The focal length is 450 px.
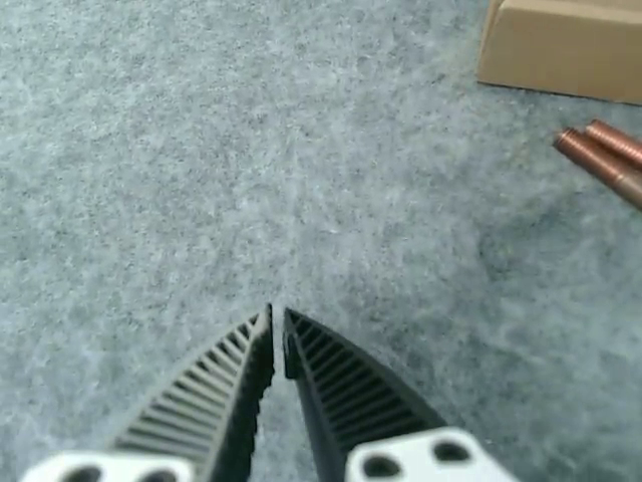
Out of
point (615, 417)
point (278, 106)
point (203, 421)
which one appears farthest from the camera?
point (278, 106)

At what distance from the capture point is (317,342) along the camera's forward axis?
110mm

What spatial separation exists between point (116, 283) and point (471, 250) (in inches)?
5.24

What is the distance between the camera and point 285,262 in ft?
0.55

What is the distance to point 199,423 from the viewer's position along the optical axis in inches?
3.40

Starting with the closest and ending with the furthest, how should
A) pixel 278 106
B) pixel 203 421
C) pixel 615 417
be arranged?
pixel 203 421 → pixel 615 417 → pixel 278 106

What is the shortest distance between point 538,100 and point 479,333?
9.7 centimetres

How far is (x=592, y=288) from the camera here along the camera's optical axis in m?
0.15

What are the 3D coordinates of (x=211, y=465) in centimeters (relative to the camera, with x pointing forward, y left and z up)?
(7.6, 1.9, -3.7)

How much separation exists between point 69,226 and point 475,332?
0.534 feet

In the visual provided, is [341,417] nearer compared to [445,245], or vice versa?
[341,417]

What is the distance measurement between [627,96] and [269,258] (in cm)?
14.8

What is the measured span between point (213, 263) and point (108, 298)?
0.04 metres

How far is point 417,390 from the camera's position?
147 mm

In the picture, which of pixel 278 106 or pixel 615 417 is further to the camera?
pixel 278 106

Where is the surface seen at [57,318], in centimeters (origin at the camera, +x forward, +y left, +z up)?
(17.4, 10.1, -2.9)

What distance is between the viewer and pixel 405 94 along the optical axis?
0.18 m

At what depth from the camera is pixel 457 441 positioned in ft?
0.24

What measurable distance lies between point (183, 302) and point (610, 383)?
14.4 centimetres

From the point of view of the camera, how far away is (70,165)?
196mm

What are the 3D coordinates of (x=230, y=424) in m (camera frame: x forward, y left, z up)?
(0.086, 0.017, -0.034)

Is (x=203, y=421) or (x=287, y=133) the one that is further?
(x=287, y=133)

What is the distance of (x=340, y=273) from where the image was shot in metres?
0.16
